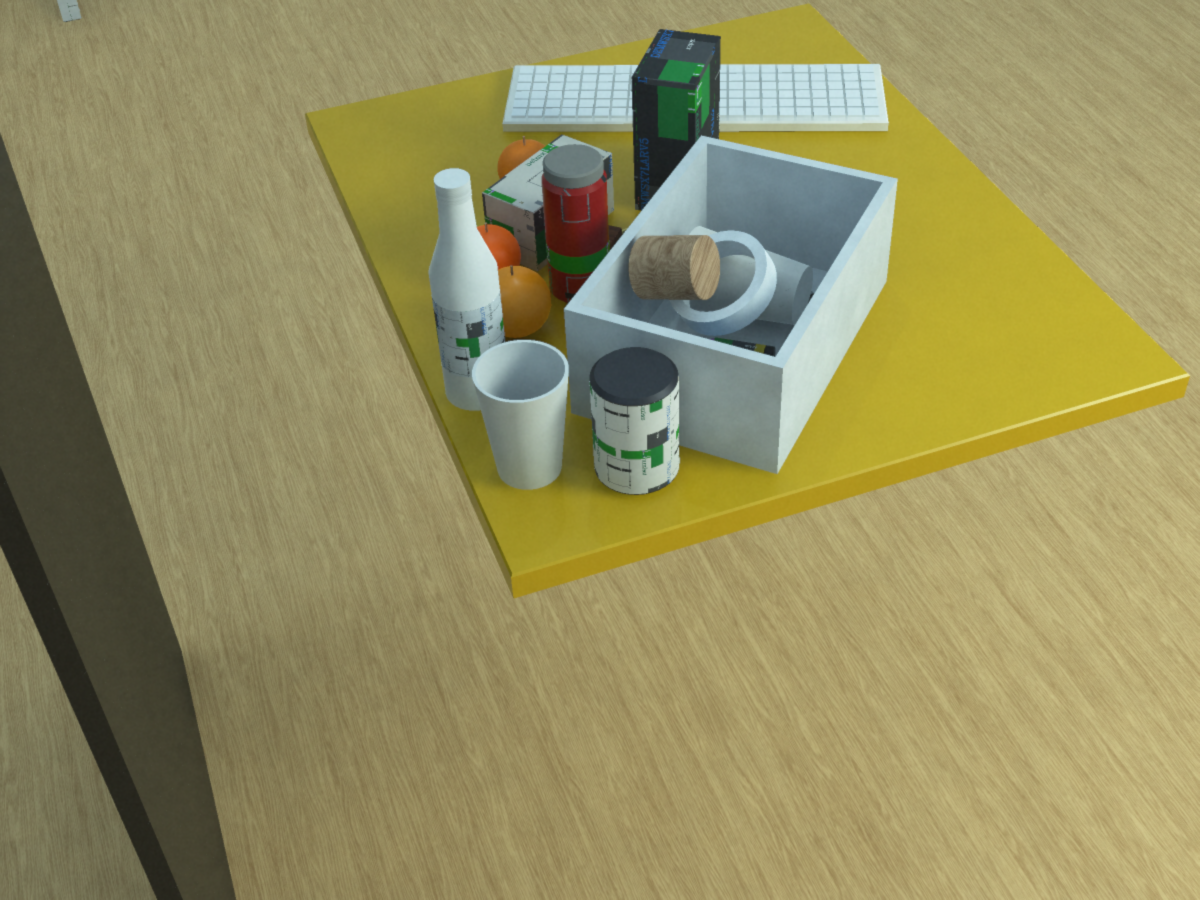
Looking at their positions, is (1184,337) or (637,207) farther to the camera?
(1184,337)

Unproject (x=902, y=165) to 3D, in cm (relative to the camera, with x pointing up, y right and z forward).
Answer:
(31.0, 33.0, 168.2)

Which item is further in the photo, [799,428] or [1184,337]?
[1184,337]

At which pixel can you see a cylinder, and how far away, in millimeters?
[674,267], 1354 millimeters

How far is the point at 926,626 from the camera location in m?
2.300

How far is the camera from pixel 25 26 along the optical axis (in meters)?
3.802

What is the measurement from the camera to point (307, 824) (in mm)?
2089

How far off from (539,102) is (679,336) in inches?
23.14

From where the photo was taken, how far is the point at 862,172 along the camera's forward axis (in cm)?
146.0

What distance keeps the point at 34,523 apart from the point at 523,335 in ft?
1.726

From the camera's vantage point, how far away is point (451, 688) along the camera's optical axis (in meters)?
2.249

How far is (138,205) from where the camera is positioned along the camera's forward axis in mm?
3204

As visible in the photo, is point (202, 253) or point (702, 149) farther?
point (202, 253)

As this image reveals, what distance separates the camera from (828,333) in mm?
1368

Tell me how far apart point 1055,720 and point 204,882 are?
1.188m

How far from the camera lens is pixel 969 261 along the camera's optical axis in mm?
1551

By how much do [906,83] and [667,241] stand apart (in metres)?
2.255

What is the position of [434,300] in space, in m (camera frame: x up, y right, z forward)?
(0.131, -0.144, 1.348)
